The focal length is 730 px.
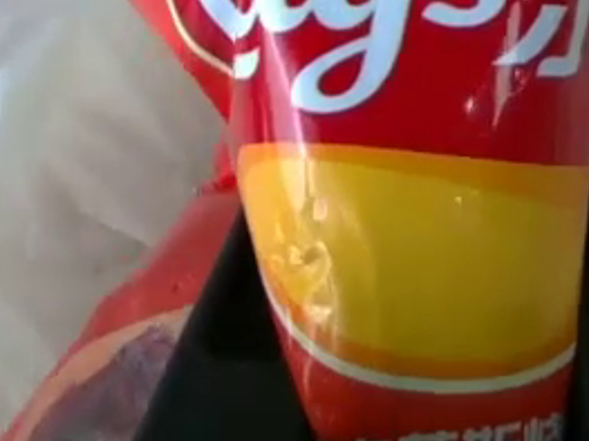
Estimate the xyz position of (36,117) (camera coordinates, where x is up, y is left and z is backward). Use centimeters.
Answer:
(2.8, 6.9, -20.1)

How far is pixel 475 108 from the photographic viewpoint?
0.060m

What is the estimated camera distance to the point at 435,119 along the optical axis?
2.40 inches

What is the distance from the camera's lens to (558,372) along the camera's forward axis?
7.0 cm

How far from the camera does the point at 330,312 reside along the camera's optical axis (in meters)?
0.067

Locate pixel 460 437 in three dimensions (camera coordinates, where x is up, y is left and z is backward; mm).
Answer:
(-20, -16, -69)

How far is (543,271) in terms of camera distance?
6.6 cm

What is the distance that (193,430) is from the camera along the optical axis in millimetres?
72

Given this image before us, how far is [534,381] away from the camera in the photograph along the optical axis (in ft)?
0.225

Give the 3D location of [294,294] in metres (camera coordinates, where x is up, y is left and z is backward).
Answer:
(-0.007, 0.000, -0.069)

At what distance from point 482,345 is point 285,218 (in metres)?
0.021

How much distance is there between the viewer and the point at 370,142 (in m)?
0.062

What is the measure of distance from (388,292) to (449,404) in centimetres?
1.3

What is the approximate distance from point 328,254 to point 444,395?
0.017 metres

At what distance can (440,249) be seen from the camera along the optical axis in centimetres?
6.3
